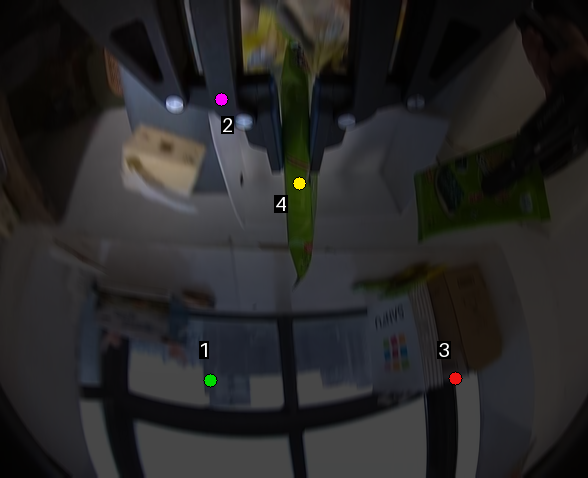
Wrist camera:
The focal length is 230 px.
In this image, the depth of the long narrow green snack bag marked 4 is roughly 11 cm.
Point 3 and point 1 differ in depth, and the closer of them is point 3.
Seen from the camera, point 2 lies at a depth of 6 cm.
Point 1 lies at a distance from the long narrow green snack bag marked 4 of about 92 cm.
